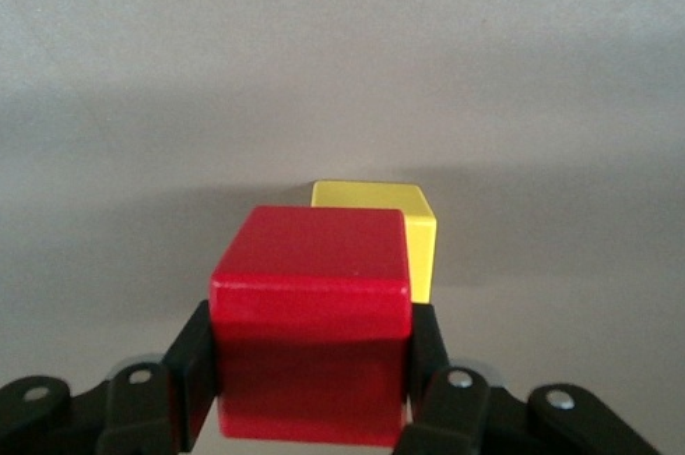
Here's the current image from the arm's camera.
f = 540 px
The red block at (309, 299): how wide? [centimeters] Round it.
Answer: ~5 cm.
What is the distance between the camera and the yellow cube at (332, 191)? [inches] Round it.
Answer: ~10 in.
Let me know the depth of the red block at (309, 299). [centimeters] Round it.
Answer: ~13 cm.
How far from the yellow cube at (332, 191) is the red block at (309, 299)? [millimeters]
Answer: ~116 mm.
